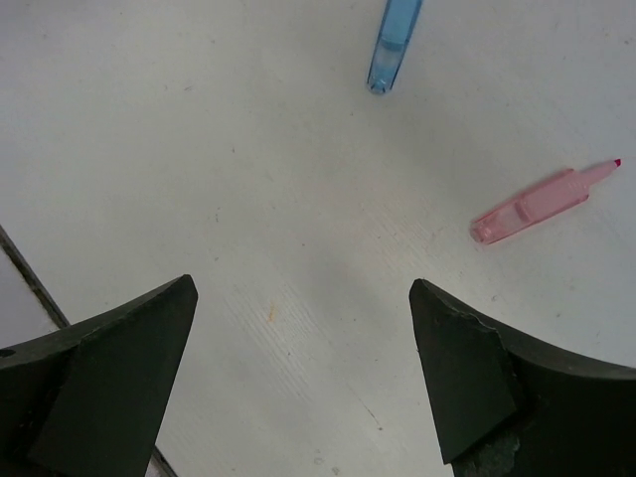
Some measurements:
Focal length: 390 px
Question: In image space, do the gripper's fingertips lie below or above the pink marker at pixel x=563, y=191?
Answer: below

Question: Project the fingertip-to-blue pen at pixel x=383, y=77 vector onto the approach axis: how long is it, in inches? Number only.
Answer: 8.2

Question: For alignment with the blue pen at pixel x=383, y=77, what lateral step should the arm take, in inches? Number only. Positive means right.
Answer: 2.2

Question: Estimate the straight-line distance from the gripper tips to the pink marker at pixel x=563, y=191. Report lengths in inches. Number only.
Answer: 9.1

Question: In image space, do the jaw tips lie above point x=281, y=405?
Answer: yes

